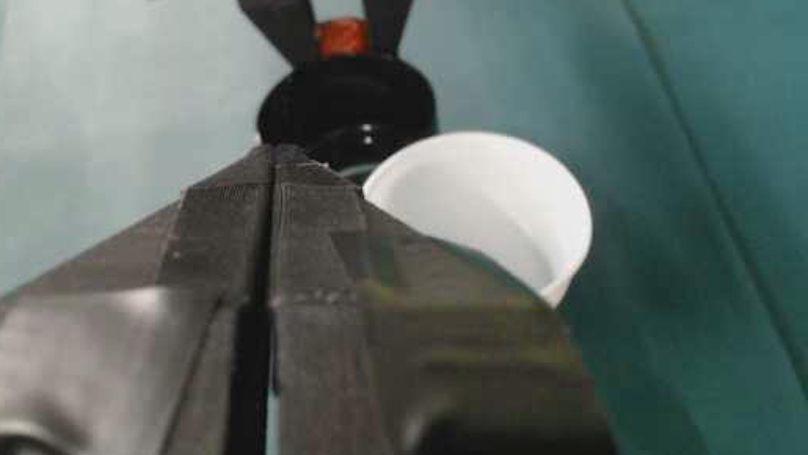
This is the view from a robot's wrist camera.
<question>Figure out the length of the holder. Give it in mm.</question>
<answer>75 mm.</answer>
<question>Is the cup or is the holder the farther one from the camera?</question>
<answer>The holder.</answer>
